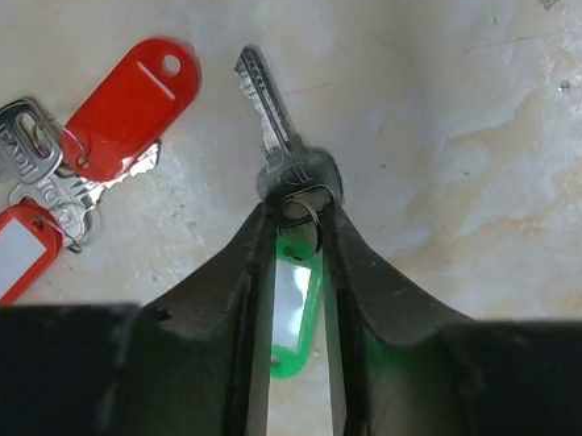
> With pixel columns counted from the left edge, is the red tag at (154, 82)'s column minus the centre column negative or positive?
negative
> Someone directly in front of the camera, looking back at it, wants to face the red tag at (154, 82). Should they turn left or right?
right
